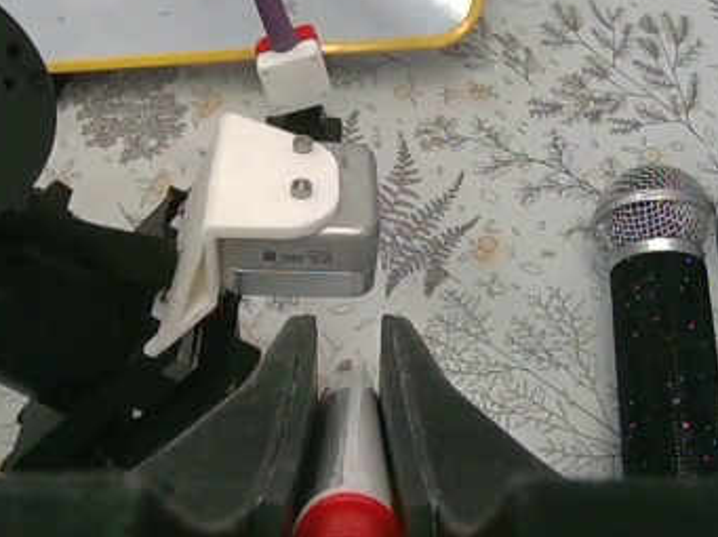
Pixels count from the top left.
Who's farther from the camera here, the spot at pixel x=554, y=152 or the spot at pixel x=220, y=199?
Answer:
spot at pixel x=554, y=152
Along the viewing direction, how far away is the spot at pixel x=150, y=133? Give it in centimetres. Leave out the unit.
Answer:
46.4
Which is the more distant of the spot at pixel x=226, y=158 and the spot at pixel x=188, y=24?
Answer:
spot at pixel x=188, y=24
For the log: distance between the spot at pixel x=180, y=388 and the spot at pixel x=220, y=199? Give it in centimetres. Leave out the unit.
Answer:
6.9
